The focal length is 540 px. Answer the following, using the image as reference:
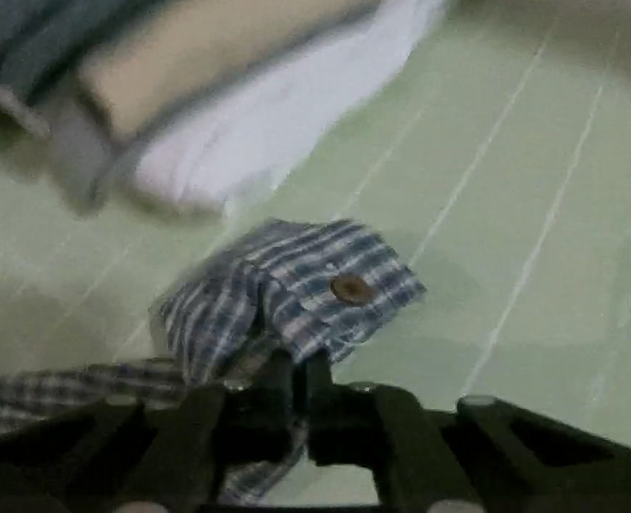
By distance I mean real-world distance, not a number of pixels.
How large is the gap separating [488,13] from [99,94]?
0.873 feet

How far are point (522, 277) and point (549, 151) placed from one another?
78 millimetres

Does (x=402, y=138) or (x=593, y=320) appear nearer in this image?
(x=593, y=320)

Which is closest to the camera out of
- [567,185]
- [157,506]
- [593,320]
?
[157,506]

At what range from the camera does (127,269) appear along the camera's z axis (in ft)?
0.869

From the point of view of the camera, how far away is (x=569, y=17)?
1.041ft

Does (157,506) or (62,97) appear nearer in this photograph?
(157,506)

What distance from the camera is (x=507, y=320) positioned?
196mm

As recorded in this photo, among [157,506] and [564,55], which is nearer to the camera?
[157,506]

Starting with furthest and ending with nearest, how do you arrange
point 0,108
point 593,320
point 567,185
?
point 0,108 → point 567,185 → point 593,320

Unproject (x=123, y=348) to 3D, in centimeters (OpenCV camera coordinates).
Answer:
(-8.8, 4.3, 23.5)

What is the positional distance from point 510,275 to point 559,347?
3.8 cm

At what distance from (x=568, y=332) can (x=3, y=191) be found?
0.359m

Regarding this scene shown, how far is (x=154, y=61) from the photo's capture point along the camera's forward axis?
0.767 feet

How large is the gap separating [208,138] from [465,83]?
0.153 metres

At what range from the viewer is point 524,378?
179 mm

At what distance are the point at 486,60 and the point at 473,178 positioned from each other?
4.12 inches

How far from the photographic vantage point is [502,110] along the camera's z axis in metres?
0.273

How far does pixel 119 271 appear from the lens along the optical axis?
0.870ft

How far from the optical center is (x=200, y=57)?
246 mm

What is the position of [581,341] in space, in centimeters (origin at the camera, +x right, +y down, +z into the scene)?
(9.8, 3.2, 18.0)

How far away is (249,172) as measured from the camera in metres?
0.266

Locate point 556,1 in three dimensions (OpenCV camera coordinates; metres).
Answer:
(0.179, -0.183, 0.334)
